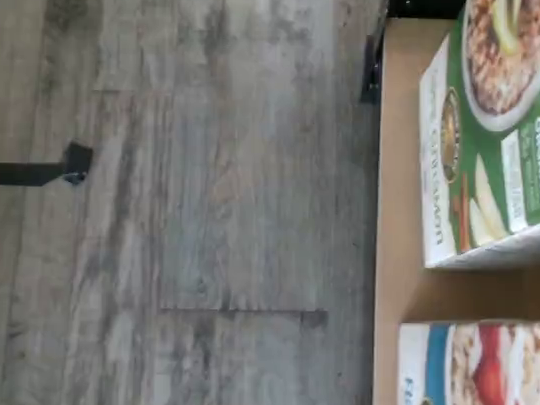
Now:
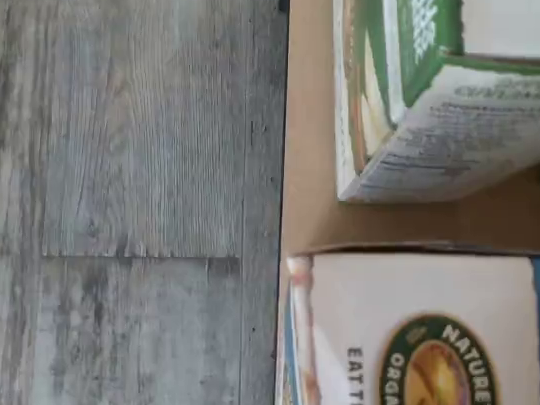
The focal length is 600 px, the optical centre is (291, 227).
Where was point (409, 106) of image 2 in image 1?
[530, 225]
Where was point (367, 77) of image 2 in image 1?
[479, 189]
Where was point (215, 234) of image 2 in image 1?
[306, 291]
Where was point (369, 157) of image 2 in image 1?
[477, 246]
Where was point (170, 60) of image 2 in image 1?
[267, 143]
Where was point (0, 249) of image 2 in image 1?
[123, 303]
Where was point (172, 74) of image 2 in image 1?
[269, 155]
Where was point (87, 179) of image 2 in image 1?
[197, 243]
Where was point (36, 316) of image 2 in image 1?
[154, 361]
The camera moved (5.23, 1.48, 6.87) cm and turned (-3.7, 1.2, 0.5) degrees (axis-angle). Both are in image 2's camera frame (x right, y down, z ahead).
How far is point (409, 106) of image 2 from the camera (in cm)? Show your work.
Match in image 1: (530, 225)
Lens distortion: small
Without the rotation = (530, 225) rotated by (3.7, -1.2, -0.5) degrees = (516, 184)
Disparity in x = 516 − 409 = 107 px
Pixels from centre = 516 − 291 = 225 px
Depth = (focal length × move right − pixels from centre × move ahead) / disparity = (600 × 5.23 − 225 × 6.87) / 107 = (3138 − 1545.75) / 107 = 1592.25 / 107 = 14.9 cm
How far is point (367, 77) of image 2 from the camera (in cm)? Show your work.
Match in image 1: (479, 189)
Lens distortion: small
Without the rotation = (479, 189) rotated by (3.7, -1.2, -0.5) degrees = (466, 149)
Disparity in x = 466 − 367 = 99 px
Pixels from centre = 466 − 291 = 175 px
Depth = (focal length × move right − pixels from centre × move ahead) / disparity = (600 × 5.23 − 175 × 6.87) / 99 = (3138 − 1202.25) / 99 = 1935.75 / 99 = 19.6 cm
